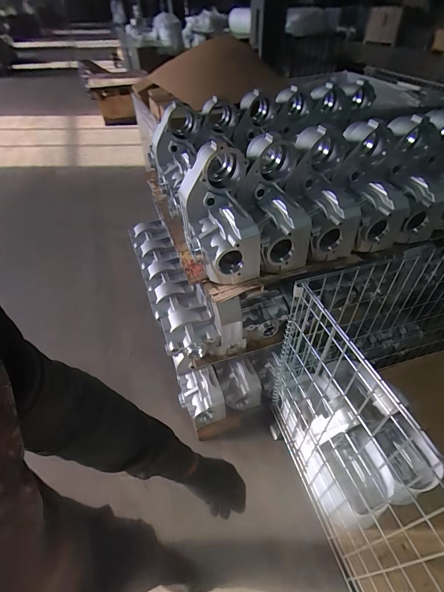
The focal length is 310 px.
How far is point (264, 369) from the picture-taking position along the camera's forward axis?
1.329 metres

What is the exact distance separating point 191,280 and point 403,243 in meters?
0.705

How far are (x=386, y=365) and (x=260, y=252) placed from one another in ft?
3.121

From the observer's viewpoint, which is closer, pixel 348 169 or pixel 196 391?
pixel 348 169

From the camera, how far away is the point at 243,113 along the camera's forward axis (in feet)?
3.913

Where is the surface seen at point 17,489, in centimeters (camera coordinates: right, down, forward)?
(-14.5, 13.7, 22.0)

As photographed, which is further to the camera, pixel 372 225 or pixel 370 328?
pixel 370 328

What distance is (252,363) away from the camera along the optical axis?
4.622 feet

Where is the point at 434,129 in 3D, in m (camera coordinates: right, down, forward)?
(0.631, -0.493, 0.922)

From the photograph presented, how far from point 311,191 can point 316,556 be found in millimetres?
1176

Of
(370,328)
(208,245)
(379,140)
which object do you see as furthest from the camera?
(370,328)

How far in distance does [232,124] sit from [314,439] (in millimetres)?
1209

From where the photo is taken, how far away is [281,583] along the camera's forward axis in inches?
40.30

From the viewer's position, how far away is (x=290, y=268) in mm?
955

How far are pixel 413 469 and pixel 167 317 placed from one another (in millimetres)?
949

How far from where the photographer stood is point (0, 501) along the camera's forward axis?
20.2 cm

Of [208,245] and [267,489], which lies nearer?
[208,245]

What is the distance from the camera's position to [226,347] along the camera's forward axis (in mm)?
1135

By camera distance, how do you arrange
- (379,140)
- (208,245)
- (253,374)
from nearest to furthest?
(208,245)
(379,140)
(253,374)

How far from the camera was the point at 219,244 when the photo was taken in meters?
0.853

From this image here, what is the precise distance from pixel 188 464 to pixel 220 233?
1.876 feet

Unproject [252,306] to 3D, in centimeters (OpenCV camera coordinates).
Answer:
(11.0, 4.0, 112.9)

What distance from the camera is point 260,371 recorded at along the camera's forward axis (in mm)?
1327
